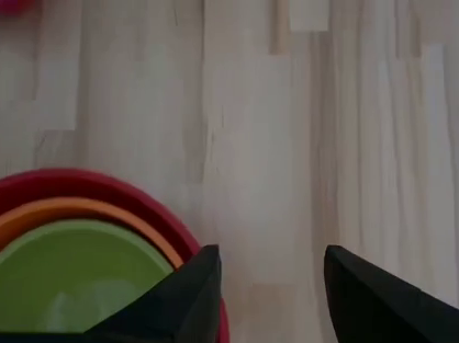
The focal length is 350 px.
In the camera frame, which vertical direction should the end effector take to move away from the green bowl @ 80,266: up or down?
up

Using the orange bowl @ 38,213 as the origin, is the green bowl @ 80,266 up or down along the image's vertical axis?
down

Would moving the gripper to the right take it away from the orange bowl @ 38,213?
yes

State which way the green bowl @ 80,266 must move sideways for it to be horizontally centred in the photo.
right

